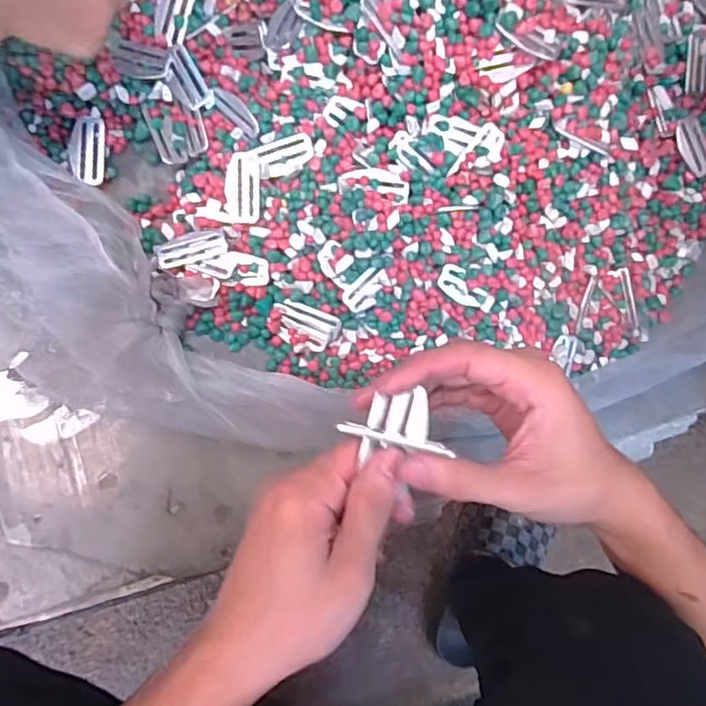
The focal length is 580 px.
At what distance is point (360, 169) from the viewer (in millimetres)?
505

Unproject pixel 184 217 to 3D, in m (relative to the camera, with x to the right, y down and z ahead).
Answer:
(-0.149, -0.120, 0.518)

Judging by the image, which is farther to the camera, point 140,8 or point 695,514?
point 695,514

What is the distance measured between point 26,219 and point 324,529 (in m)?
0.34

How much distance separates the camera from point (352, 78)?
493 mm

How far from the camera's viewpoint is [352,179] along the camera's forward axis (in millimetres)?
502

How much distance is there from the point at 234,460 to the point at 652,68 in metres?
0.54

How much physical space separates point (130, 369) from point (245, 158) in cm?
20.6

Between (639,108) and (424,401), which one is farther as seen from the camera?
(639,108)

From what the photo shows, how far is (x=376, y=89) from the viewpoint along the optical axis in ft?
1.63

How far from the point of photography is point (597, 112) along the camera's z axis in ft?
1.67

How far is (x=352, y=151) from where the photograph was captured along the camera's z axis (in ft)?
1.66

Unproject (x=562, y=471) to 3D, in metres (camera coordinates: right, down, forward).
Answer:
(0.097, 0.055, 0.271)

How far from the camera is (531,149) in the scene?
507 millimetres

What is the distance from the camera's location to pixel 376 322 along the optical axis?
1.711 feet

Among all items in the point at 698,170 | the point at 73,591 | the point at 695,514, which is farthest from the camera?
the point at 695,514

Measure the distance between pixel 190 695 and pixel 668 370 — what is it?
1.560 feet

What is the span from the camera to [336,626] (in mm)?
250

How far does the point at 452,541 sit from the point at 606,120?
494 millimetres

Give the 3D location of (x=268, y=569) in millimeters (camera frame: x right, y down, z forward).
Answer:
(-36, 93, 253)

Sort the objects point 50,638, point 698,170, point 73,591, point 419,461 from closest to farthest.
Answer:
point 419,461 < point 73,591 < point 698,170 < point 50,638

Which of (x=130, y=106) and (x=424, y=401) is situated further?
(x=130, y=106)

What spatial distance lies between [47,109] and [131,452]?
31.4 centimetres
